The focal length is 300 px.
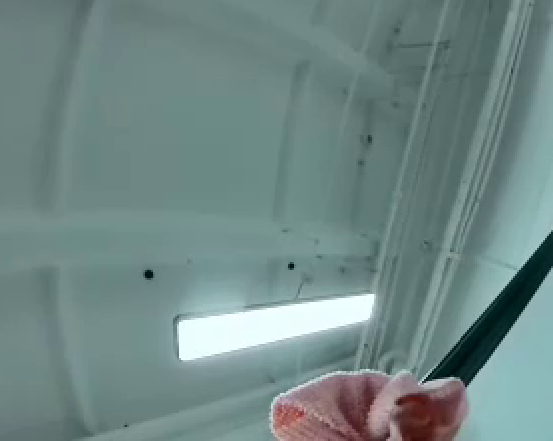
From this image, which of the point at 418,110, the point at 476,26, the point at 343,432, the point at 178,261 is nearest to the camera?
the point at 343,432

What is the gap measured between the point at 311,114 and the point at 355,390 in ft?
8.181

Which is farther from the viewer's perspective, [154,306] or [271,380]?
[271,380]

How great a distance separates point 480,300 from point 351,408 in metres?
2.864

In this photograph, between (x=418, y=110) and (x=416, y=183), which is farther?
(x=416, y=183)

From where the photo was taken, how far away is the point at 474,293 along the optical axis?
2294mm

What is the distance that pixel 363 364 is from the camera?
8.332 ft

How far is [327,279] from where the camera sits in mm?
2728

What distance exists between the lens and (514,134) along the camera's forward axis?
2136mm

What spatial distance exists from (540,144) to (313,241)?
7.060 ft

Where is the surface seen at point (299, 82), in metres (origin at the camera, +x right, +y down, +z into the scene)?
(0.125, -1.045, 2.311)

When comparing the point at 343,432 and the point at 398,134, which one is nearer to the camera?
the point at 343,432

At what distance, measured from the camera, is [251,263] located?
2.337 metres

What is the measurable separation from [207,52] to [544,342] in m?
2.265

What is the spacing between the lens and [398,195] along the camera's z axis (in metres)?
1.919

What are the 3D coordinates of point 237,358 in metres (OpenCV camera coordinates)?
(-0.359, 1.074, 2.328)

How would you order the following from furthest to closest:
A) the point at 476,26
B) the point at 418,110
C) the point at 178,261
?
the point at 476,26 > the point at 178,261 > the point at 418,110

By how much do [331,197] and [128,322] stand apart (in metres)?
1.806

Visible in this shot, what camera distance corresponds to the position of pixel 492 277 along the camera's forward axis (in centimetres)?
216.2

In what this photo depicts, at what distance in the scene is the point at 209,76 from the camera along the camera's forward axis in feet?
6.619

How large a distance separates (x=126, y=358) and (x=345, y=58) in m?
2.682

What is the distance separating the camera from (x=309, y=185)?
2531 mm

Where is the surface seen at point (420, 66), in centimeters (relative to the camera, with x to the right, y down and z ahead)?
(120.8, -150.5, 253.2)
